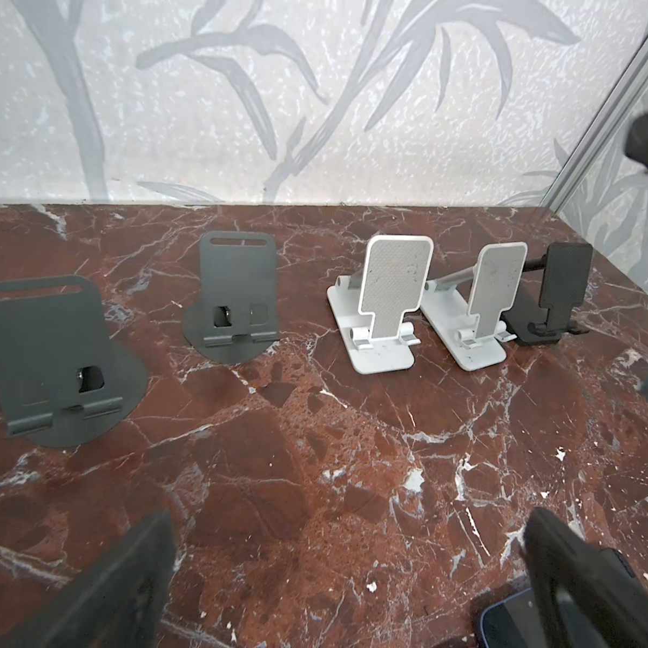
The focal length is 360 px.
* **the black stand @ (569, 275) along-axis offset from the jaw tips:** 32.3 centimeters
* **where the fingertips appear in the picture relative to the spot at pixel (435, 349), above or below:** below
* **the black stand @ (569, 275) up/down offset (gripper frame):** down: 5.2 centimeters
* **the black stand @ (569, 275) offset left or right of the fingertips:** right: 24.7 centimeters
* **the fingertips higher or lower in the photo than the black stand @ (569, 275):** lower
